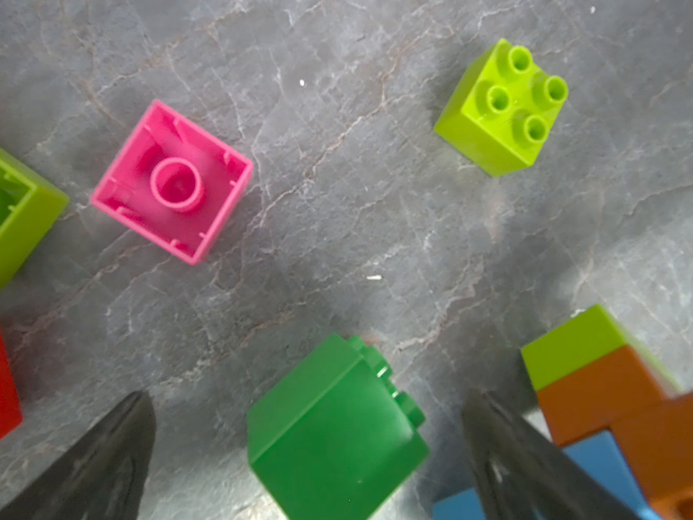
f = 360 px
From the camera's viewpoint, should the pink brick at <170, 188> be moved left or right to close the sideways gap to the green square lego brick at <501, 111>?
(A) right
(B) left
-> A
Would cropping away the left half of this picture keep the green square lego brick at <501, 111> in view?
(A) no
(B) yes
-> B
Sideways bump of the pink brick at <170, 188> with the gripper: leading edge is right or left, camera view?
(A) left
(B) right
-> A
